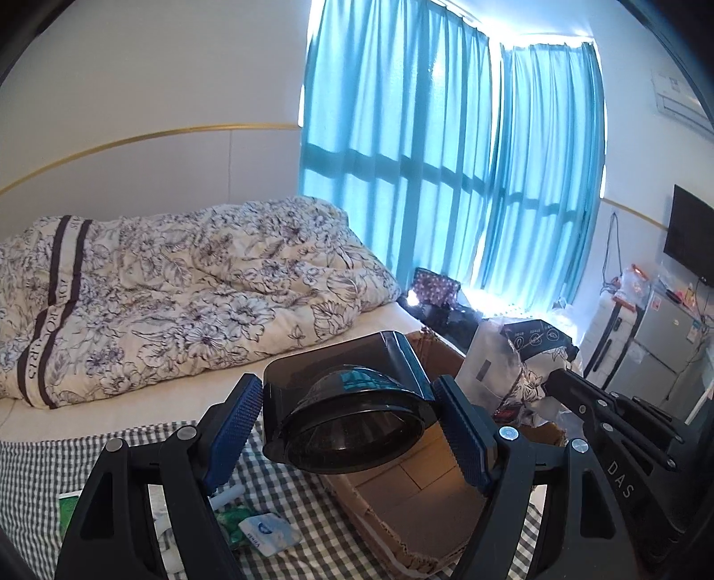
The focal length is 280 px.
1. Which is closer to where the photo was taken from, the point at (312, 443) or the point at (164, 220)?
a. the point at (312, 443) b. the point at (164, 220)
a.
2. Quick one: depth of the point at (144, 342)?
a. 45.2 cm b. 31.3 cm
a.
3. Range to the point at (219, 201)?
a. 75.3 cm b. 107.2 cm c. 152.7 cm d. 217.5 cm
b.
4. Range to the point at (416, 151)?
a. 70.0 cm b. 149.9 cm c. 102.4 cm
b.
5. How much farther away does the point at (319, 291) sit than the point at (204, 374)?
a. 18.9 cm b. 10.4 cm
b.
